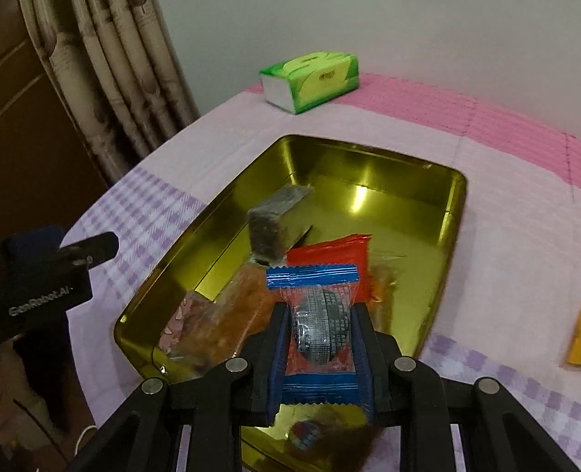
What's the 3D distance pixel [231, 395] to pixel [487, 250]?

Looks like 8.5 in.

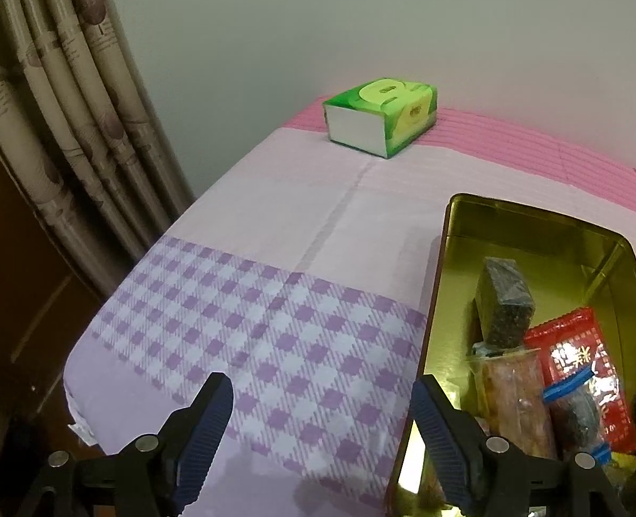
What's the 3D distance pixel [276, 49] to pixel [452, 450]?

Looks like 26.8 in.

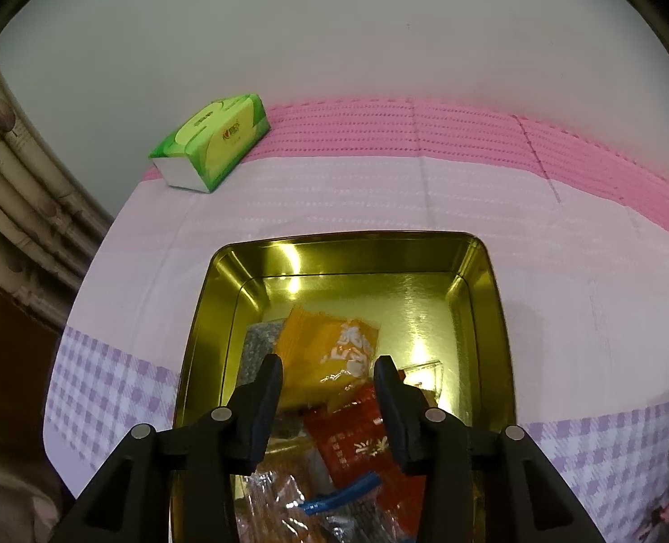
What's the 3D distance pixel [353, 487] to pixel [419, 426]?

Looks like 2.6 in.

